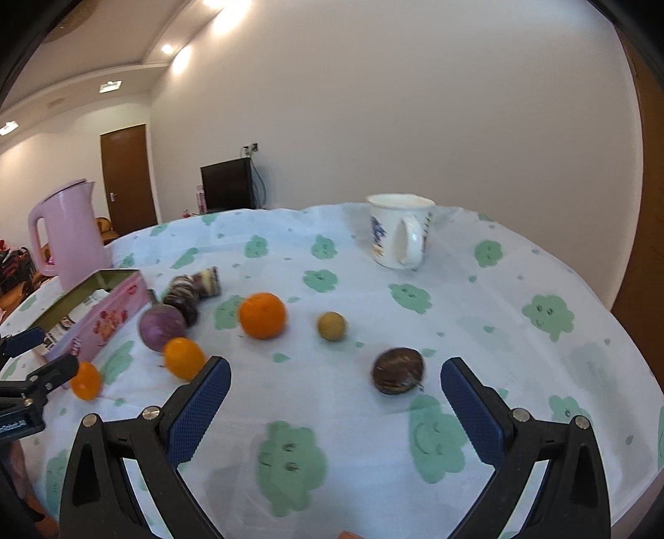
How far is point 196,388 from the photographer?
79 mm

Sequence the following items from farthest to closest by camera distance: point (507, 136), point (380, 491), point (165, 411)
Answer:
point (507, 136) → point (380, 491) → point (165, 411)

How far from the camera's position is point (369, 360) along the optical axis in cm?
20.6

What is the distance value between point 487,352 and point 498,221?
1.094 m

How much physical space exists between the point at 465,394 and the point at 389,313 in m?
0.184

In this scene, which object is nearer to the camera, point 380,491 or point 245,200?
point 380,491

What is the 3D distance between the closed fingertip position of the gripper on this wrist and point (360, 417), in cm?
6.3

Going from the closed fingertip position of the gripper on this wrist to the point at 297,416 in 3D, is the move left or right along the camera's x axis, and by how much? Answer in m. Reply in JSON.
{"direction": "left", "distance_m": 0.027}

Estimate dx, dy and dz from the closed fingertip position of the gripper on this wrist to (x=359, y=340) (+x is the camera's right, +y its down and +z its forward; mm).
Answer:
(20, 13, 99)

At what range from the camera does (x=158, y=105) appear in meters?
2.390

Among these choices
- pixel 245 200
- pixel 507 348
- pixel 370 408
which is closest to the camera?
pixel 370 408

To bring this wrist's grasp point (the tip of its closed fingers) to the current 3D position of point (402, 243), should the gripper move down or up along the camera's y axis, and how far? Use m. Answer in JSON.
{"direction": "up", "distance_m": 0.094}

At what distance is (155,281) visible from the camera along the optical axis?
1.151ft

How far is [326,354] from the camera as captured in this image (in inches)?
8.44

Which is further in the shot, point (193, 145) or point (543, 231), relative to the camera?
point (193, 145)

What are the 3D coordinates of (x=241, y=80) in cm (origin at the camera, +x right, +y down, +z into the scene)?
(-77.1, -168.3, 147.1)

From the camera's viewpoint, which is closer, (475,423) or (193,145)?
(475,423)

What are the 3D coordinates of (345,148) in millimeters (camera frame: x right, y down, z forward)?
(59, -790, 1309)

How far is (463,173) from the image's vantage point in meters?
1.017

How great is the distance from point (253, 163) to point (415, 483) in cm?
208.4

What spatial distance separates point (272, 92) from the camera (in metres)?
1.386

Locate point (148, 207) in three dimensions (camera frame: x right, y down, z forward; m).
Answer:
(-3.174, -1.340, 3.313)

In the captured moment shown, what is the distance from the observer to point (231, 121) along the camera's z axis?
1.718 meters

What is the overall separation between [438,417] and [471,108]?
127.3 centimetres

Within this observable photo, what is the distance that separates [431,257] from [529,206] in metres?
0.957

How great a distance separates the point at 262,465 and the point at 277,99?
193.3 centimetres

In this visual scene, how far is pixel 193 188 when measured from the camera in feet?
7.987
